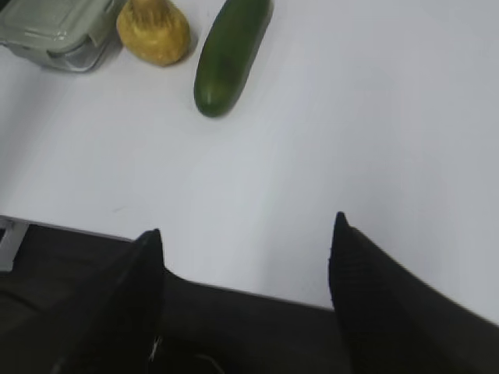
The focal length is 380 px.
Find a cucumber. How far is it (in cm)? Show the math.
Location: (236, 34)
Edges: (204, 44), (252, 63)
Size in pixels = √((252 − 204)² + (63 − 44)²) = 52 px
Real size ≈ 5.3 cm
Depth = focal length × real size / size in pixels = 380 × 5.3 / 52 = 38.7 cm
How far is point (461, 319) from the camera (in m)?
0.072
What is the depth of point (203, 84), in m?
0.356
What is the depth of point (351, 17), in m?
0.427
